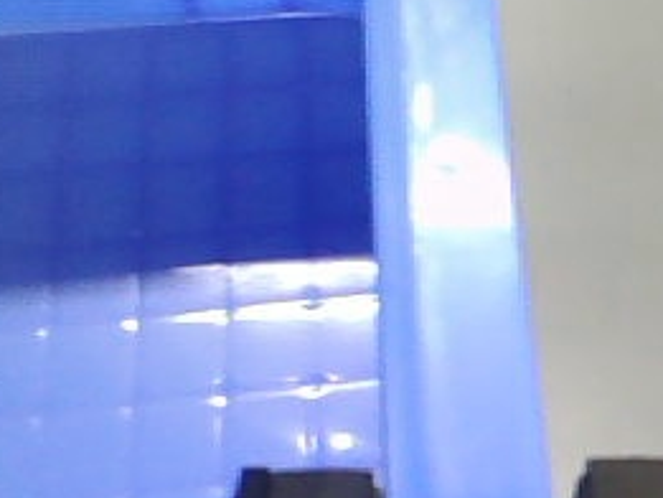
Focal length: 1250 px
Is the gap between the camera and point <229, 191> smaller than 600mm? Yes
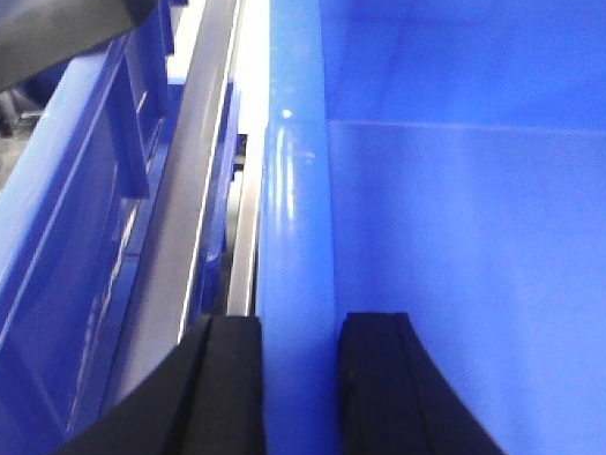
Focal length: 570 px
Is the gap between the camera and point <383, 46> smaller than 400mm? Yes
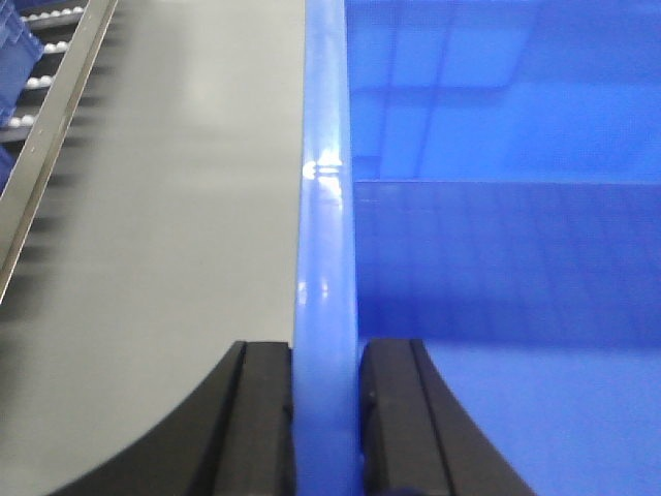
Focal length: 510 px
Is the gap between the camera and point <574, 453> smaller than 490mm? Yes
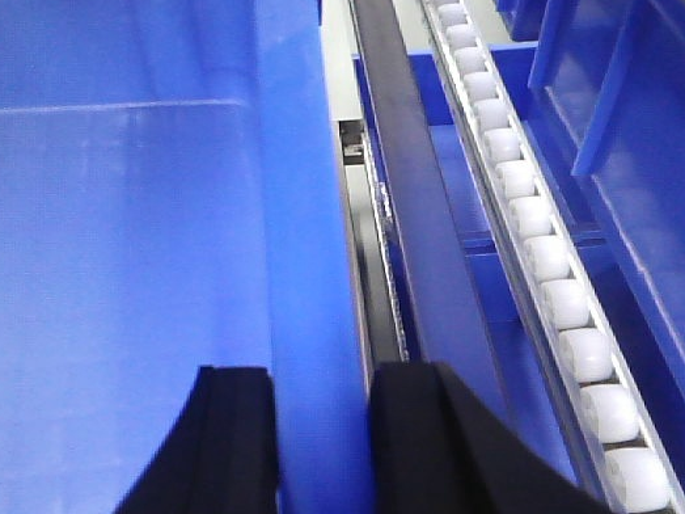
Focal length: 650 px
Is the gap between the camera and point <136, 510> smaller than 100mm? Yes
